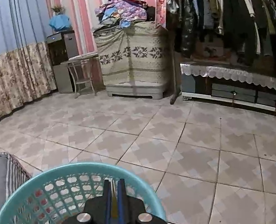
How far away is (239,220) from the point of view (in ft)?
1.884

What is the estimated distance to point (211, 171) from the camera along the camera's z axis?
88.4cm

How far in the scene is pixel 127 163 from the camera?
3.300 feet

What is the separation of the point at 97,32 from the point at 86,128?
45.46 inches

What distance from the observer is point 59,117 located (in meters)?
1.751

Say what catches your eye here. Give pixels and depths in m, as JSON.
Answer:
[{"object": "blue basket", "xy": [14, 208], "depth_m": 0.191}]

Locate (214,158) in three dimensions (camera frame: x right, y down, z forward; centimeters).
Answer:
(48.4, 27.2, 98.4)

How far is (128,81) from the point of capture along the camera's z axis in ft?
6.411

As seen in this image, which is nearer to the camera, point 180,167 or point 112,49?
point 180,167

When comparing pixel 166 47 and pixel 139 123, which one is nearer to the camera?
pixel 139 123

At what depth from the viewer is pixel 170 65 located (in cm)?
193.6

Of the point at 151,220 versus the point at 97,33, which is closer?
the point at 151,220

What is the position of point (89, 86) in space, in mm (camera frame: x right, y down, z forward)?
(-692, -389, 2458)

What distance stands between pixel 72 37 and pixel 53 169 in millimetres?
2703

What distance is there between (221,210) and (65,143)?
1175 millimetres

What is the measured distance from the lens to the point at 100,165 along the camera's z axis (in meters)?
0.273

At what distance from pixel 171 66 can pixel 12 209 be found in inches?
78.49

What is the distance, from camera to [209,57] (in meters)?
1.843
